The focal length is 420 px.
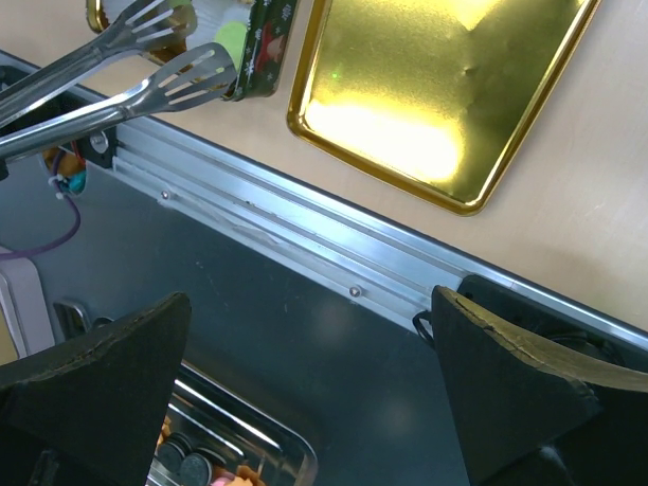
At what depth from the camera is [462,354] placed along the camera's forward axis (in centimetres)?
11.6

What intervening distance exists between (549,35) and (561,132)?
2.38 inches

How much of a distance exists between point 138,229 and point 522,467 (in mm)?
514

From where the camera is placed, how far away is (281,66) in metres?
0.344

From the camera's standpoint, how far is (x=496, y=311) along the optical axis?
1.100ft

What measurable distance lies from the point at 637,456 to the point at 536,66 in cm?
26.8

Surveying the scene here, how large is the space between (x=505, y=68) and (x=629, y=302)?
0.182 metres

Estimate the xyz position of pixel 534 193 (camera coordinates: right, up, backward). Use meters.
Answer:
(0.147, 0.035, -0.291)

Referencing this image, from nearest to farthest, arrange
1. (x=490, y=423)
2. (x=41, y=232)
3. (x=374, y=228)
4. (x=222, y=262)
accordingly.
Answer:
(x=490, y=423), (x=374, y=228), (x=222, y=262), (x=41, y=232)

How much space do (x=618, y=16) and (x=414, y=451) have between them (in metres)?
0.400

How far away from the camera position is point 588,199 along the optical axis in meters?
0.277

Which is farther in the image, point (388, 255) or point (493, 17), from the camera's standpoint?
point (388, 255)

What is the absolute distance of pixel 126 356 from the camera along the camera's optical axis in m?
0.102

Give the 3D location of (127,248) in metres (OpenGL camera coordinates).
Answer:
(-0.255, -0.007, -0.539)

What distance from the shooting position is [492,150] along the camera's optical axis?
293mm

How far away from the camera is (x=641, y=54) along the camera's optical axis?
0.239 meters

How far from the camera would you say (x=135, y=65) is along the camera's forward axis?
42.4cm

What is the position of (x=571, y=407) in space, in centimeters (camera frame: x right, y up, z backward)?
(3.9, -2.6, -6.5)

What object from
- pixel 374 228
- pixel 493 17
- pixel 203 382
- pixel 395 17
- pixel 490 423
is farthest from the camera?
pixel 203 382

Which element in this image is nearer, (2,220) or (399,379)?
(399,379)

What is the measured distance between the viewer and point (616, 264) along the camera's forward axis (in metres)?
0.283

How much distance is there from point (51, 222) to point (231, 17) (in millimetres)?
453

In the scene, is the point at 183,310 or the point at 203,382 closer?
the point at 183,310
